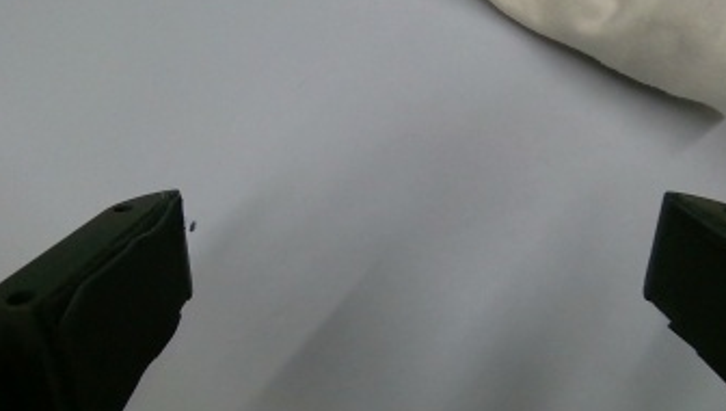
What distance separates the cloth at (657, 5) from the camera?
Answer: 14.6 centimetres.
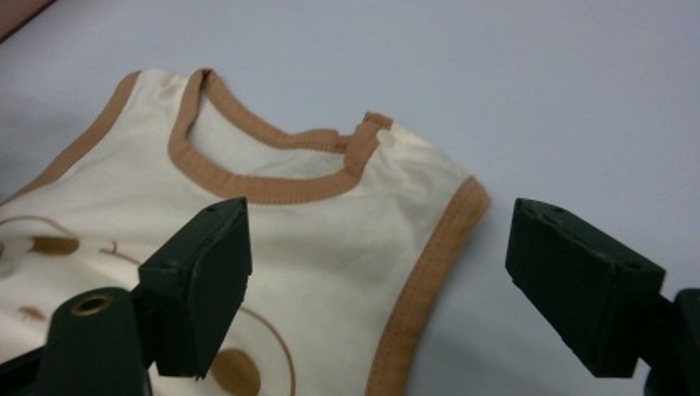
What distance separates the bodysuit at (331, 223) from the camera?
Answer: 15.2 centimetres.
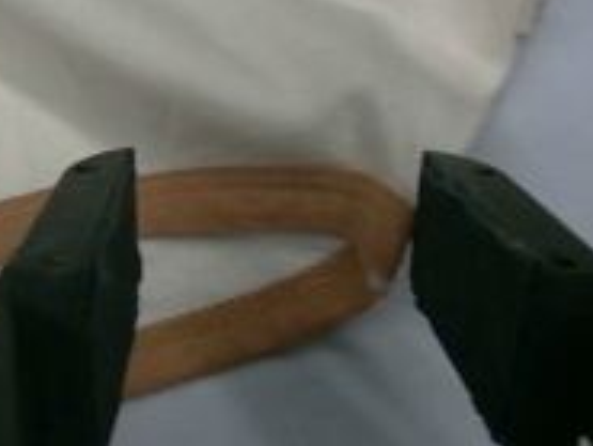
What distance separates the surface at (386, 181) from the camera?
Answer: 12.7 centimetres.
